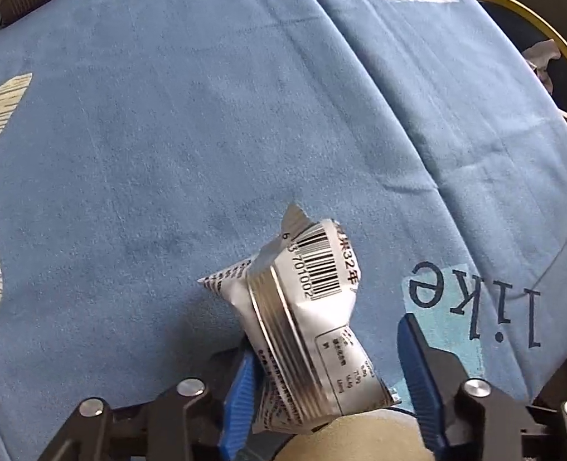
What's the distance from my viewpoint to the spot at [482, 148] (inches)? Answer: approximately 6.8 inches
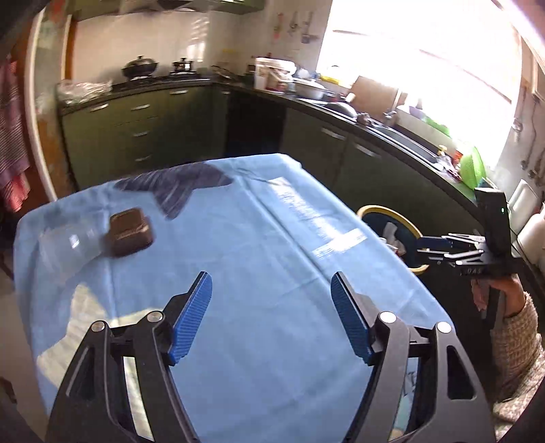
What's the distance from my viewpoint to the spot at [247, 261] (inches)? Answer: approximately 10.7 inches
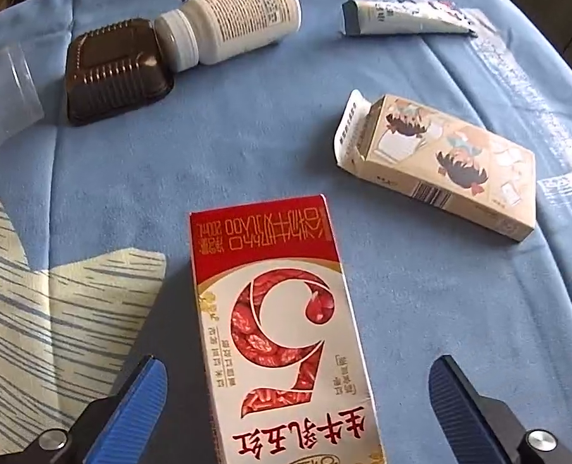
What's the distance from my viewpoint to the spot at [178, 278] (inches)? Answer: approximately 6.6 inches
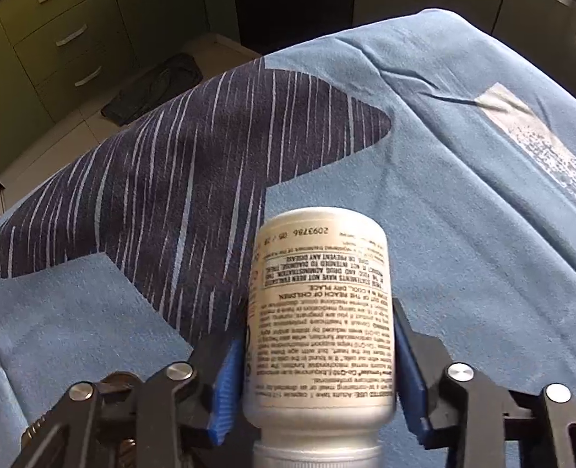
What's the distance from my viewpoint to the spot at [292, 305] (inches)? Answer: approximately 3.6 inches
